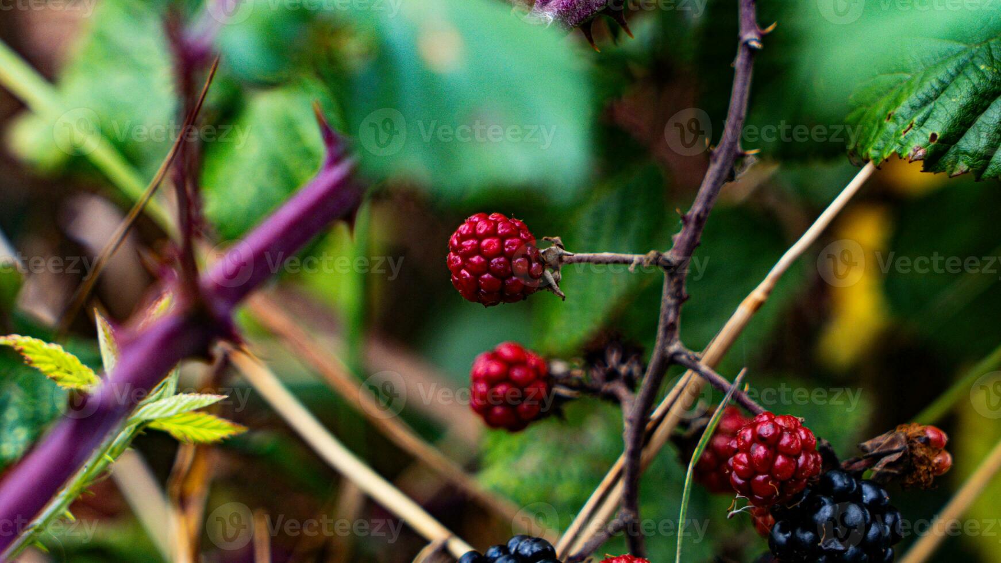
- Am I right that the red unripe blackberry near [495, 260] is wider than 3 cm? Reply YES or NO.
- NO
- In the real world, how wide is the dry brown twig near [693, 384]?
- 0.3 cm
